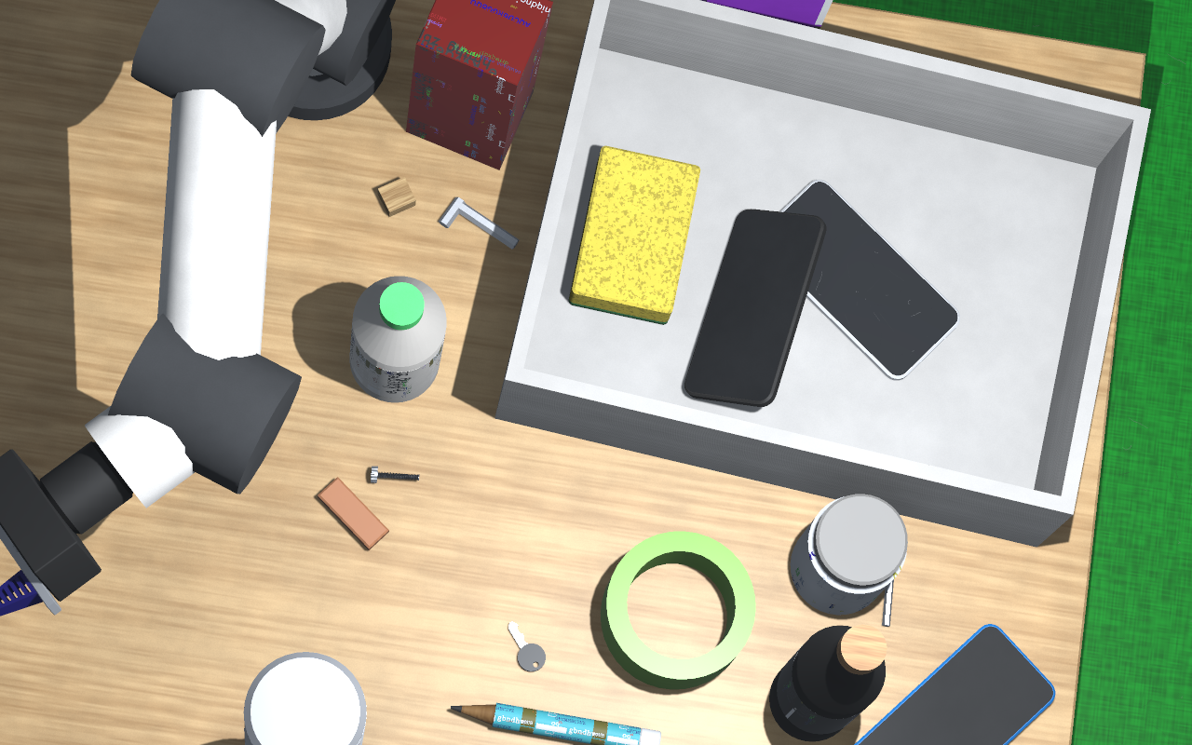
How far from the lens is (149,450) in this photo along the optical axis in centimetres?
220.6

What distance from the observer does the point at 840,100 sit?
2574mm

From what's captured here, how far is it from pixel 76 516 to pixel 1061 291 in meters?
0.769

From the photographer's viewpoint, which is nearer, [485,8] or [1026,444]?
[485,8]

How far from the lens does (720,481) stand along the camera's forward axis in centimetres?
251.5

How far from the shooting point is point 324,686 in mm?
2124

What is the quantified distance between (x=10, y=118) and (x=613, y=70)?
17.26 inches

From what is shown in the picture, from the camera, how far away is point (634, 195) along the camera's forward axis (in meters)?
2.520

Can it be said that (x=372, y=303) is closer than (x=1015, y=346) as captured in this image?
Yes

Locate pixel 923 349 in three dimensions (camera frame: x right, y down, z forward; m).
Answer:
(0.236, -0.016, 2.540)

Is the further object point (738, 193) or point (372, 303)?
point (738, 193)

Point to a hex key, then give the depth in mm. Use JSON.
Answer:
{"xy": [478, 221], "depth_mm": 2537}

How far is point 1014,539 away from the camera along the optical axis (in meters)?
2.516

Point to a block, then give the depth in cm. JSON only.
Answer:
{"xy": [353, 513], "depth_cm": 247.6}

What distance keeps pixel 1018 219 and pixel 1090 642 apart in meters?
0.822

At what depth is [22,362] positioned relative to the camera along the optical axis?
249.1 centimetres

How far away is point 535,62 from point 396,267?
0.187 m

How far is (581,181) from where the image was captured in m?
2.556

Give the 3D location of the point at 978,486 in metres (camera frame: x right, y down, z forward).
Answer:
(0.262, 0.078, 2.407)
